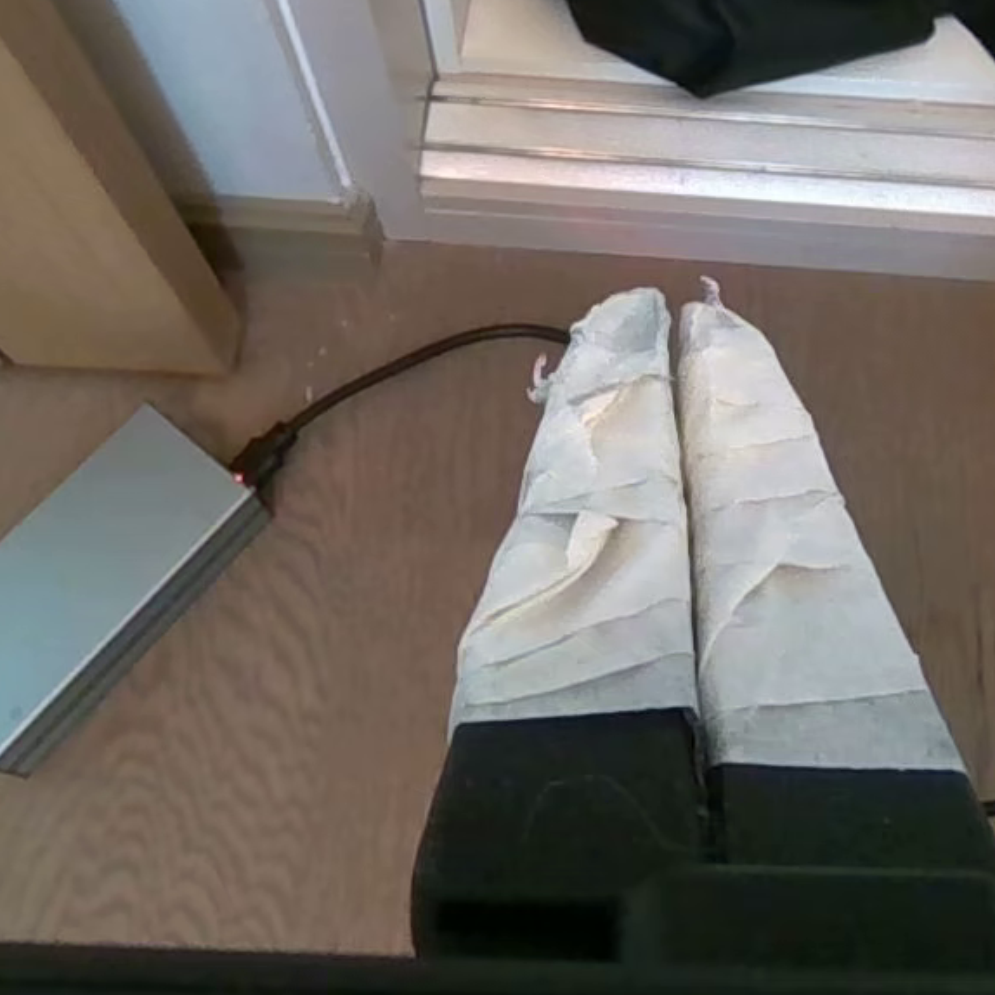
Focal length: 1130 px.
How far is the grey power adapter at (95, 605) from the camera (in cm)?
70.9
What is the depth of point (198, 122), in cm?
69.9
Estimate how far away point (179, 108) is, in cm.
68.5
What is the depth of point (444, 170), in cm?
78.9
